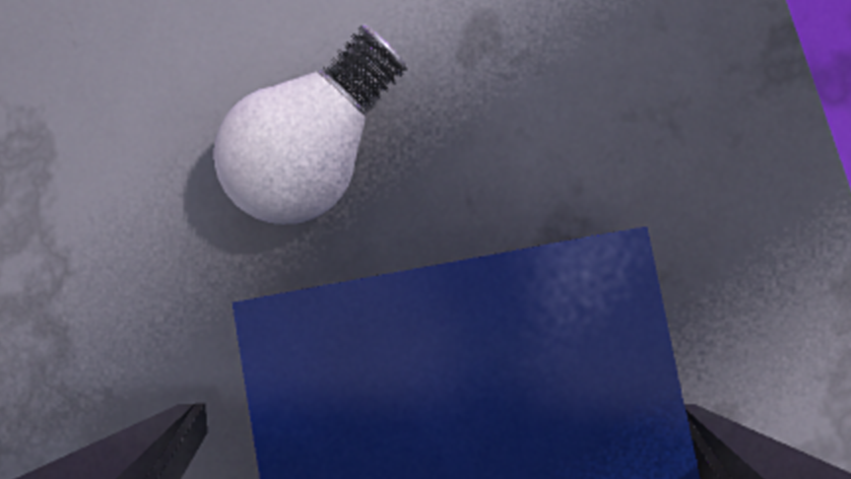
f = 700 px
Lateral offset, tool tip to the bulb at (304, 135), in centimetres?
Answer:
Should be 2.2 centimetres to the left.
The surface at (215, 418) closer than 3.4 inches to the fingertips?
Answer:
Yes.
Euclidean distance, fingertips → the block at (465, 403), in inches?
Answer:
The gap is 0.7 inches.
